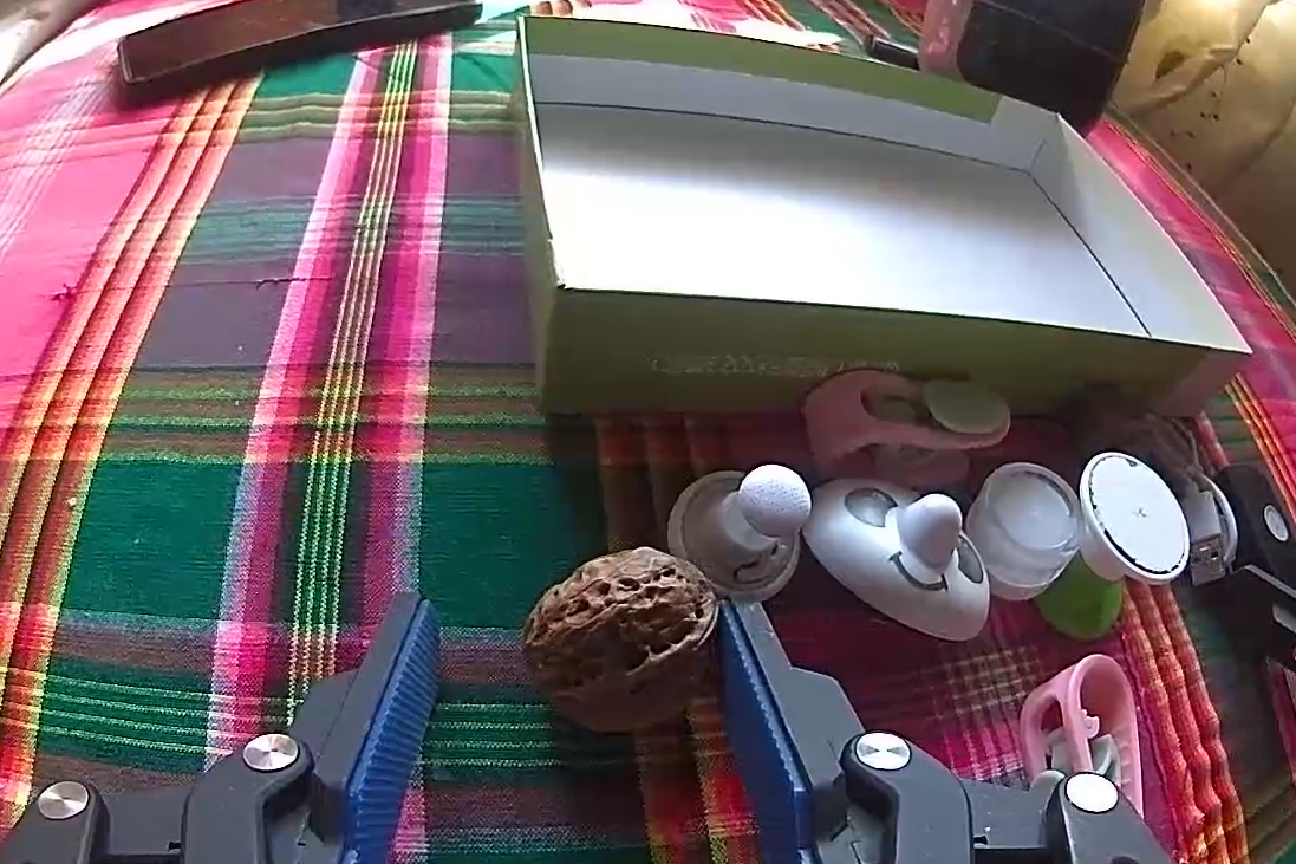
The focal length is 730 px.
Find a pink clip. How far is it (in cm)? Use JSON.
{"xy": [1094, 703], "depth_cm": 11.4}
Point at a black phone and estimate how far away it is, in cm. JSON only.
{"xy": [339, 14], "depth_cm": 26.3}
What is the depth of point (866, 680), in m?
0.129
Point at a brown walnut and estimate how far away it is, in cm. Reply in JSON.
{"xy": [616, 644], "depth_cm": 10.6}
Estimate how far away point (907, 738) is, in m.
0.121
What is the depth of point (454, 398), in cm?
15.9
